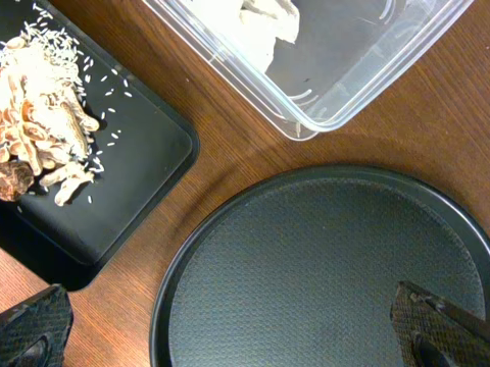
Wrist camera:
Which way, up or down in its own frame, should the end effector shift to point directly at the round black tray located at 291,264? down
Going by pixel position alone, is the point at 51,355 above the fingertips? No.
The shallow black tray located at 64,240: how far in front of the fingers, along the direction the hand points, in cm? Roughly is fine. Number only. 19
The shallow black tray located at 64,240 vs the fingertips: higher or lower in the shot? Higher.
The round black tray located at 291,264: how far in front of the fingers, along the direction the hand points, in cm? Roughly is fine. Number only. 19
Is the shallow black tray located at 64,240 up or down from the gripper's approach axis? down
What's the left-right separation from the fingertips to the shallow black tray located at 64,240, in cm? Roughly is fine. 17 left
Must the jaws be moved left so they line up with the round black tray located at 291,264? No.
